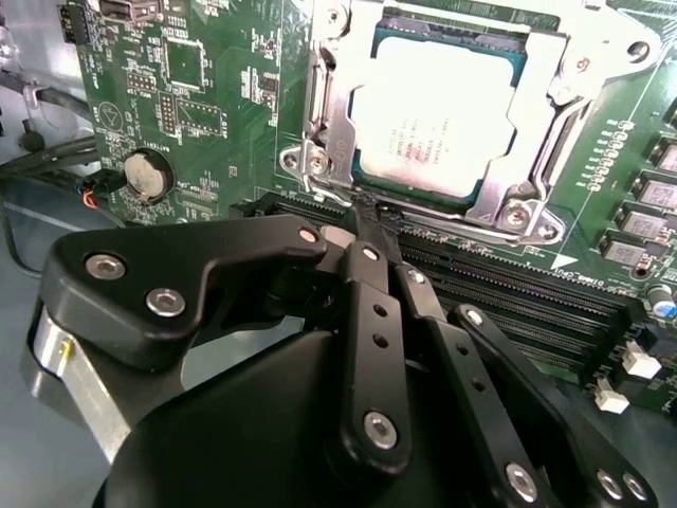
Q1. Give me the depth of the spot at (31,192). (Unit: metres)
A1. It's roughly 0.232 metres from the lens.

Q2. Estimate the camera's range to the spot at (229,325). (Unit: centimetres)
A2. The spot at (229,325) sits about 10.1 centimetres away.

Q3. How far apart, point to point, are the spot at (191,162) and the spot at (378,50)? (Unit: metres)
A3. About 0.093 metres apart.

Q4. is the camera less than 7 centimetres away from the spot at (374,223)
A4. no

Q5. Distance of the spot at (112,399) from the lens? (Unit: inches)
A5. Estimated at 2.5 inches.

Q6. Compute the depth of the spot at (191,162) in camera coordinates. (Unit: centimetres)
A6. About 17.5 centimetres from the camera.

